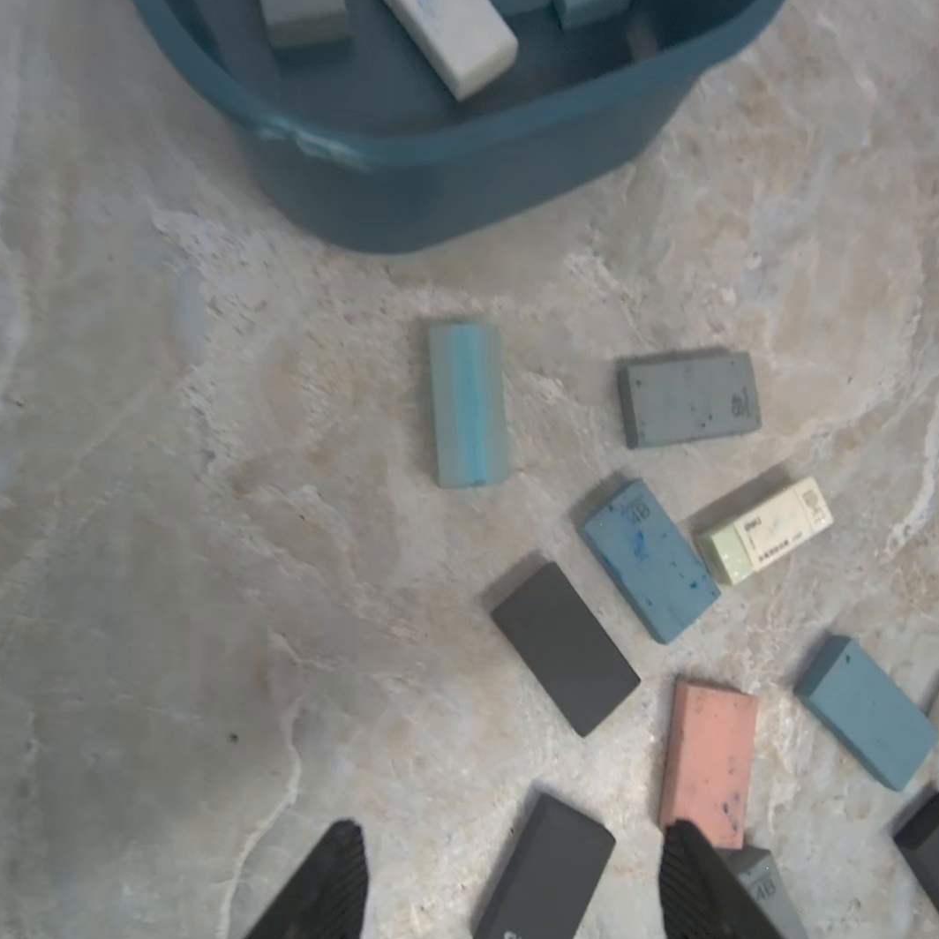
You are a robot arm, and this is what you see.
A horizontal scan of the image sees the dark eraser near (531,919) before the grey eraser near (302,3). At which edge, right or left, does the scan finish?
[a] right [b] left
[b] left

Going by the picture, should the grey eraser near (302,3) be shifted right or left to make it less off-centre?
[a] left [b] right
[b] right

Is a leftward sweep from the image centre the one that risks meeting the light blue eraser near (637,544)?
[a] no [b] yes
[a] no

